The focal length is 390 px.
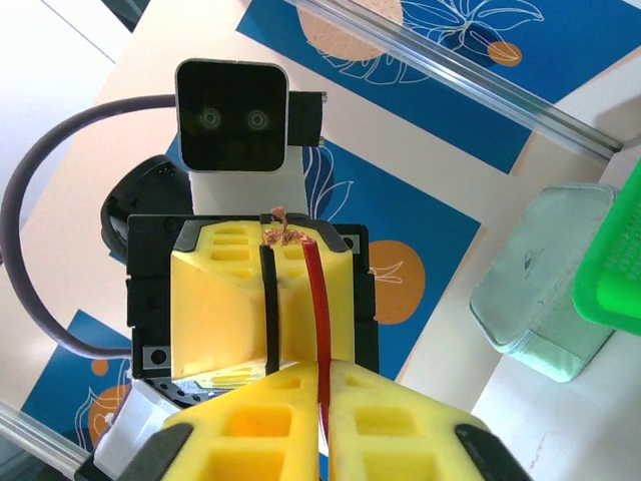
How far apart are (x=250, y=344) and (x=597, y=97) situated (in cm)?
78.4

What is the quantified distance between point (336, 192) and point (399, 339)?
0.307m

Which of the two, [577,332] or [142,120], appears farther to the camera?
[142,120]

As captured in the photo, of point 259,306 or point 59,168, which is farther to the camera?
point 59,168

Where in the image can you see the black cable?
(268, 301)

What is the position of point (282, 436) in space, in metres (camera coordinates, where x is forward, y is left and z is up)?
(0.067, 0.006, -0.034)

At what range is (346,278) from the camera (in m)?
0.104

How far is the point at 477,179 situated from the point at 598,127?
0.229m

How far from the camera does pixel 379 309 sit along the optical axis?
75.9cm

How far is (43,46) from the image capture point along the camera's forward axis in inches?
73.06

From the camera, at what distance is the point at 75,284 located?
2.574 feet

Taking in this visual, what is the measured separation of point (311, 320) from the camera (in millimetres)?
89

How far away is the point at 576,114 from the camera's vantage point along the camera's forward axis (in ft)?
2.345

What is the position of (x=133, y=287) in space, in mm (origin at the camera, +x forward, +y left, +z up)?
(151, 71, -18)

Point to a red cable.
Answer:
(318,301)

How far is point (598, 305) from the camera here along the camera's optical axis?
15.54 inches

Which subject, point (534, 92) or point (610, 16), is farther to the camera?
point (534, 92)

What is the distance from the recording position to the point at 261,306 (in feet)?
0.273

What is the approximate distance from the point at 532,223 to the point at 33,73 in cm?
223.2
